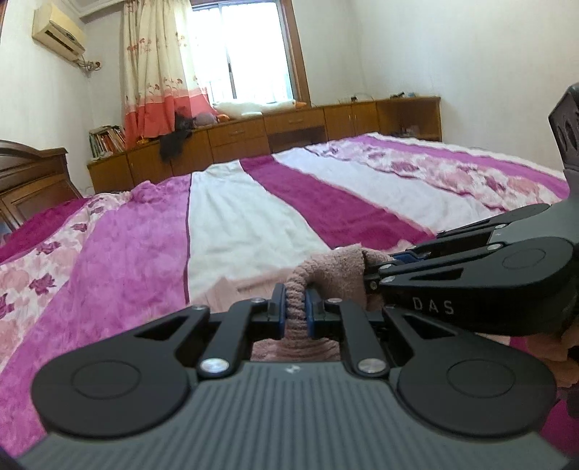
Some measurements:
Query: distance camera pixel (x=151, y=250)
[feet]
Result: 2.0 ft
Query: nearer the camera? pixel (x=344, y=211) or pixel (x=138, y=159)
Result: pixel (x=344, y=211)
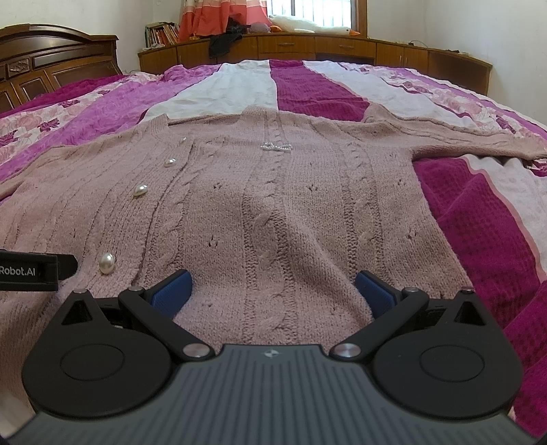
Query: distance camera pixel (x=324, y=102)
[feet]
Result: 1.3 ft
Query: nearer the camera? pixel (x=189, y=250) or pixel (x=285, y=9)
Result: pixel (x=189, y=250)
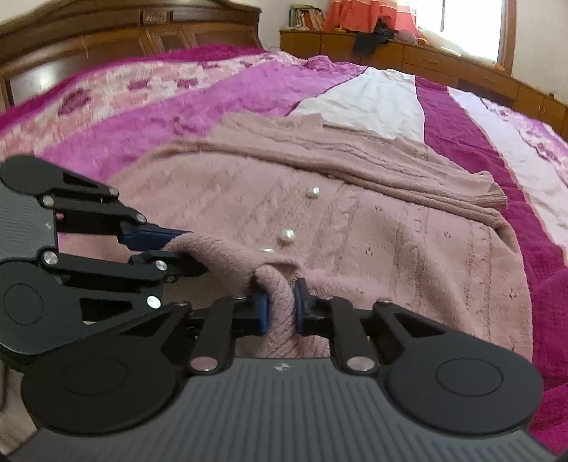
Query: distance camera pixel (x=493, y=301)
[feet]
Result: 0.5 ft
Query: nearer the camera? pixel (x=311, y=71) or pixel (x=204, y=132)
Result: pixel (x=204, y=132)
